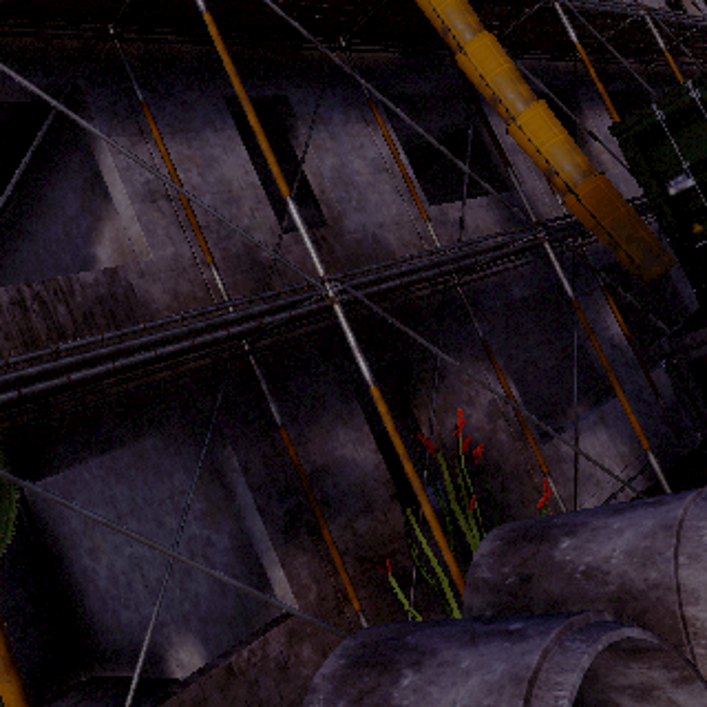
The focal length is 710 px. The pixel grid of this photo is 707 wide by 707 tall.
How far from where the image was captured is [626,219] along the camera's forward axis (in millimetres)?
7254

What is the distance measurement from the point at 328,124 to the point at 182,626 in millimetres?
7503

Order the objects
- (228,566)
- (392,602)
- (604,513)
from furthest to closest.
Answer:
1. (228,566)
2. (392,602)
3. (604,513)

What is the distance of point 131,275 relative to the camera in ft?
23.8

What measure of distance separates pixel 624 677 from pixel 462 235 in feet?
29.5

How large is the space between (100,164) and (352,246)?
350cm

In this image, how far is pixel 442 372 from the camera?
32.7 ft

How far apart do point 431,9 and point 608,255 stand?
7.86 metres

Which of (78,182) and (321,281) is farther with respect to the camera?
(78,182)

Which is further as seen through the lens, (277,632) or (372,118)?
(372,118)

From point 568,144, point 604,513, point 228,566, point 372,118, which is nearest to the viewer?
point 604,513

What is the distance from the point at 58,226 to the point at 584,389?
13413mm

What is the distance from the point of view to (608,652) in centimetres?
299

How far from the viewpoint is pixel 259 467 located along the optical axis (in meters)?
7.52

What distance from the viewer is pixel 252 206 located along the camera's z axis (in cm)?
870

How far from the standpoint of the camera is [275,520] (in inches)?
293

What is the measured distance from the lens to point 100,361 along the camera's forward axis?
5383 millimetres

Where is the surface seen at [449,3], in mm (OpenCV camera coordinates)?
(1021, -3872, 7816)

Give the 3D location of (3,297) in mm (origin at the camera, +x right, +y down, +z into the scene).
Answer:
(-3282, -533, 6271)

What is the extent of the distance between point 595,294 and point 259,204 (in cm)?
734

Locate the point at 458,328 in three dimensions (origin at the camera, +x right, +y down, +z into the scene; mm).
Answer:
(1474, -395, 10540)

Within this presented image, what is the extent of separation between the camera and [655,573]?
3.21 metres

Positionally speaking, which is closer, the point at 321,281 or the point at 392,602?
the point at 321,281
